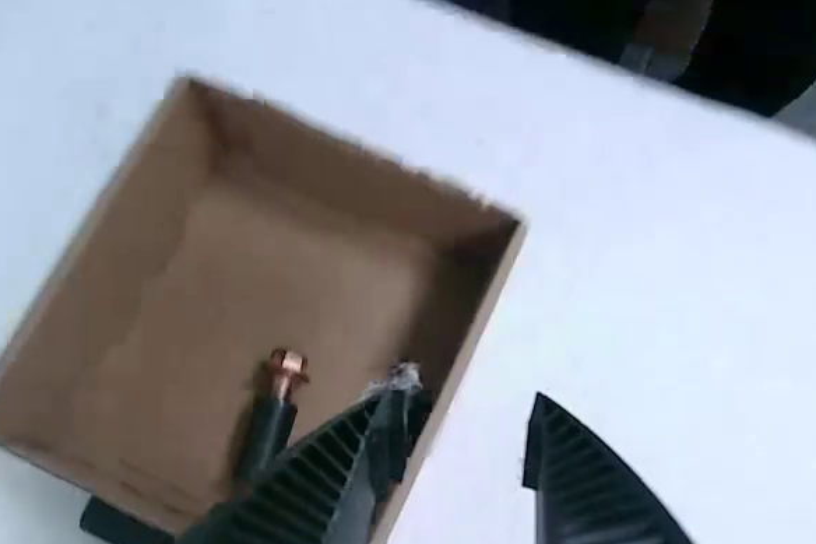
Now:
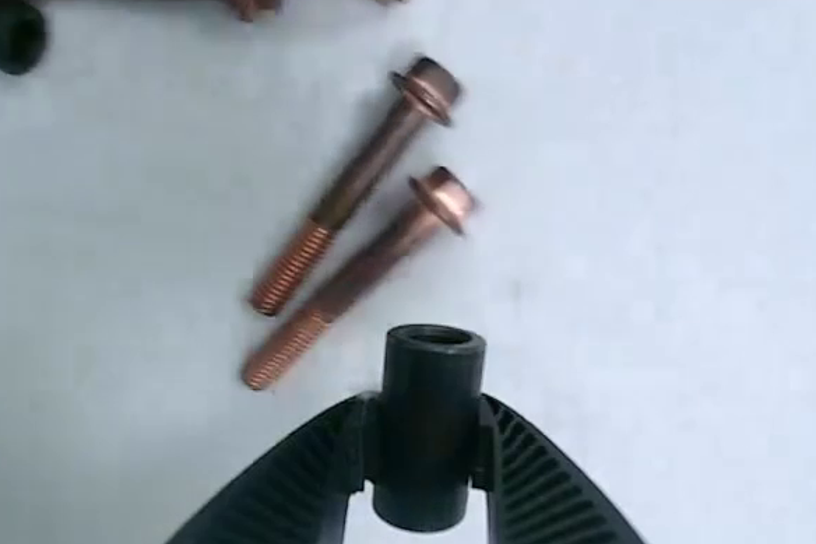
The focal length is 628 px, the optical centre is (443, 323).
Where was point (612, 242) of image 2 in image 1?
out of view
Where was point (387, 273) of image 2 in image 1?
out of view
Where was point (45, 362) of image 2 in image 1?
out of view
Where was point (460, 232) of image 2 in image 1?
out of view
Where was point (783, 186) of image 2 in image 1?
out of view
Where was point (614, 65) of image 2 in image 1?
out of view
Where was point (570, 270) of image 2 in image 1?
out of view
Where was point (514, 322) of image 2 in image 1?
out of view
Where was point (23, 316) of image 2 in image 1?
out of view
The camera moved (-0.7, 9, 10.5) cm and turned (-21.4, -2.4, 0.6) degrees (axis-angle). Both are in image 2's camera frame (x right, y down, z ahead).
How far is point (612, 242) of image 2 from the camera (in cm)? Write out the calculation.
Match in image 1: out of view, so can't triangulate
Depth: about 16.4 cm
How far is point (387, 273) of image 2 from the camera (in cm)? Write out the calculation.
Match in image 1: out of view, so can't triangulate
Depth: about 15.8 cm
